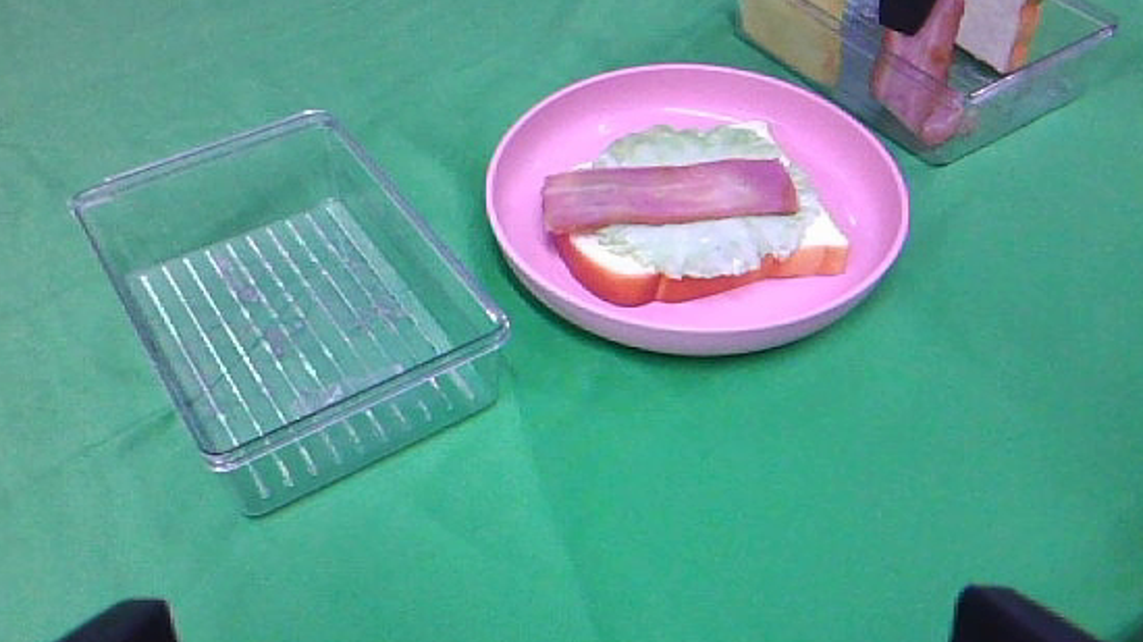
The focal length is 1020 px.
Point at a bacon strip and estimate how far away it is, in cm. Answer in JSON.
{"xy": [587, 200], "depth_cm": 50.7}
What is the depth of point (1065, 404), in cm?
46.5
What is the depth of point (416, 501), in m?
0.430
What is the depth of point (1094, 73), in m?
0.634
